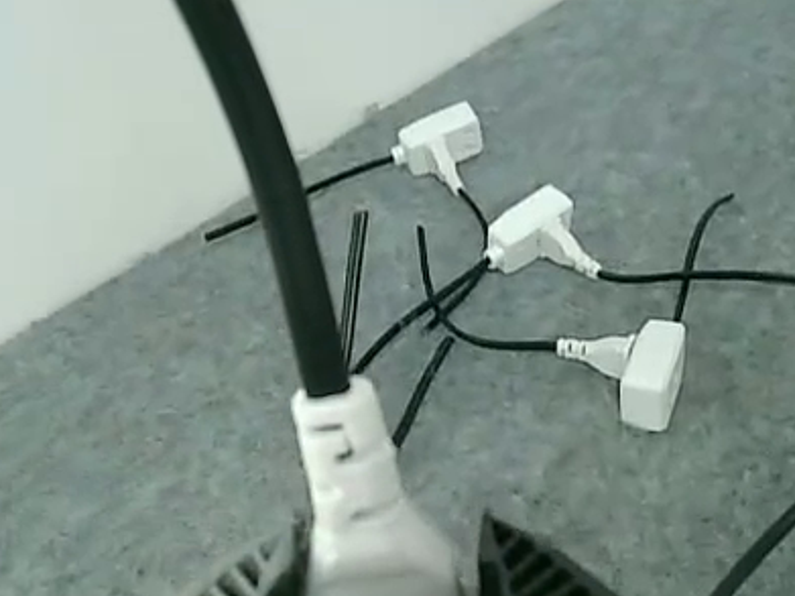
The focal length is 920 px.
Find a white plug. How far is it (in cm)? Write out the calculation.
Pixel: (533, 228)
Endpoints: (542, 256), (545, 185)
Apparent span = sqrt((545 - 542)^2 + (256 - 185)^2) = 71 px
Physical span ≈ 4.0 cm
Distance from the camera = focal length * physical span / apparent span = 920 * 4.0 / 71 = 51.8 cm
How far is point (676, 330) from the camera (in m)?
0.430
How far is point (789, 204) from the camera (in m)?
0.521
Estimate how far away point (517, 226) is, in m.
0.501
